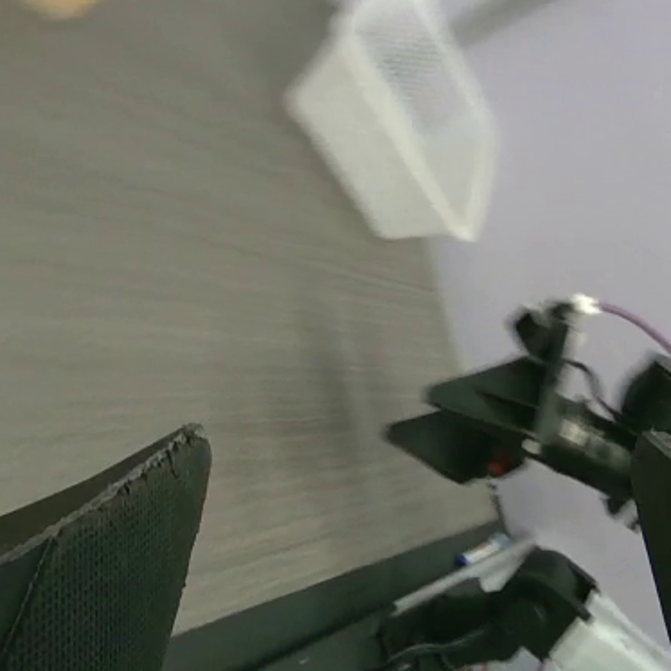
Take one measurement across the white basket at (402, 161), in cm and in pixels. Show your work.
Real span ≈ 27.6 cm
Opposite edges: (335, 18), (481, 225)
Apparent span = √((481 − 335)² + (225 − 18)²) = 253 px
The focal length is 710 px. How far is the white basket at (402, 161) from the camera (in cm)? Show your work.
Depth = focal length × real span / apparent span = 710 × 27.6 / 253 = 77.5 cm
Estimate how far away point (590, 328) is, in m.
0.940
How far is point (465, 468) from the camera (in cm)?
57.3
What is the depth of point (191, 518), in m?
0.138
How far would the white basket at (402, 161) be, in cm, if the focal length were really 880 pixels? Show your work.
Depth = focal length × real span / apparent span = 880 × 27.6 / 253 = 96.0 cm
